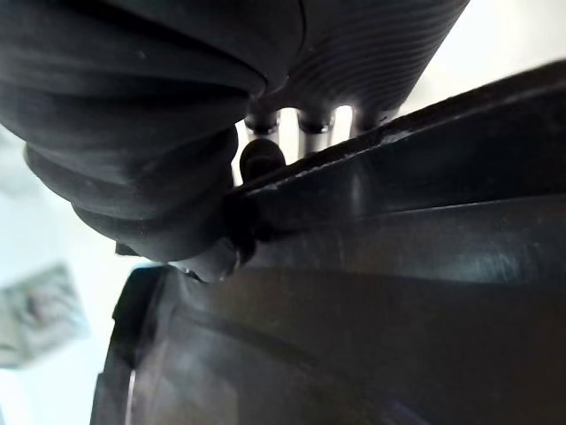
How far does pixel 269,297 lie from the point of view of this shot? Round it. The camera is 5 inches from pixel 269,297.
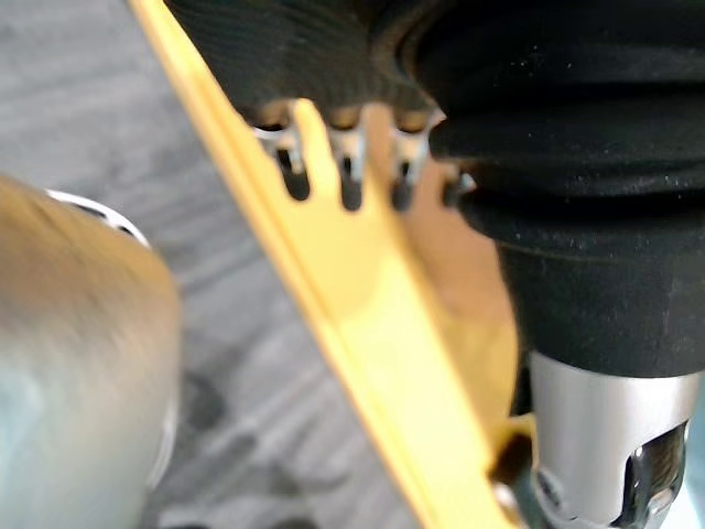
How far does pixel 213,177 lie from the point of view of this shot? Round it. The camera is 19 inches from pixel 213,177.
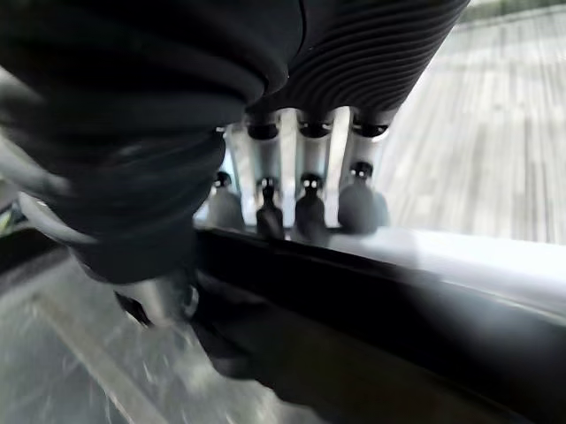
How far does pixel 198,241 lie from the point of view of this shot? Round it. The camera is 5 inches from pixel 198,241.
